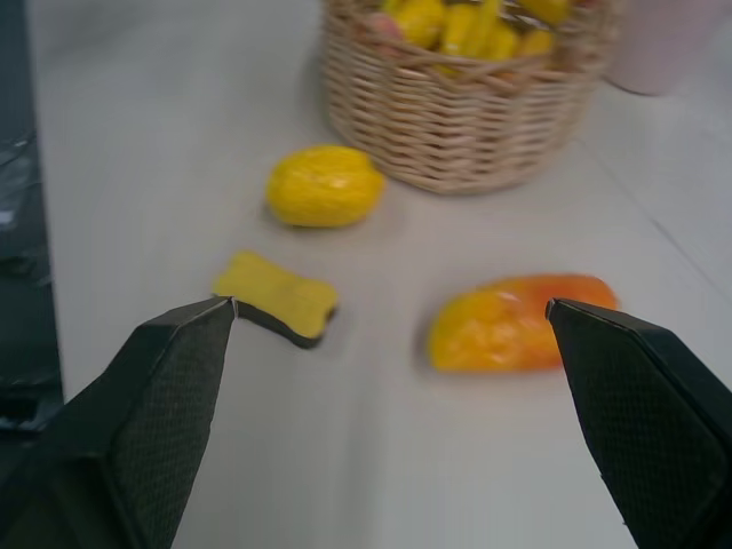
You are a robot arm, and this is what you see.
Point [324, 485] sits 9in from the camera.
Between point [220, 336] and point [181, 438], the one more in the foreground is point [181, 438].
The camera sees point [677, 367] at a depth of 3in.
The distance between the camera and point [517, 287] comes out to 10in.
Point [597, 300] sits 10in from the camera.
Along the camera's viewing axis, point [203, 427] is 3in out.
